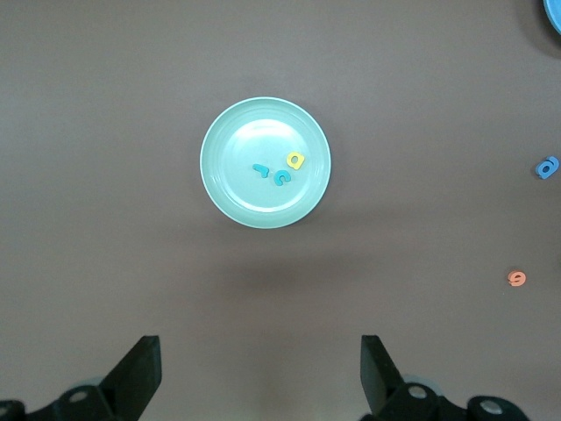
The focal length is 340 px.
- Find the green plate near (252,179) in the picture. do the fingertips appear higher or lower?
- lower
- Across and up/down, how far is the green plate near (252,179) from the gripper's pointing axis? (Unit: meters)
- 0.040 m to the left; 0.084 m up
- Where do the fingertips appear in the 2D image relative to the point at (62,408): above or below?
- above
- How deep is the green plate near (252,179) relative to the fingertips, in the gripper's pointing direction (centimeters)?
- 38.0 cm
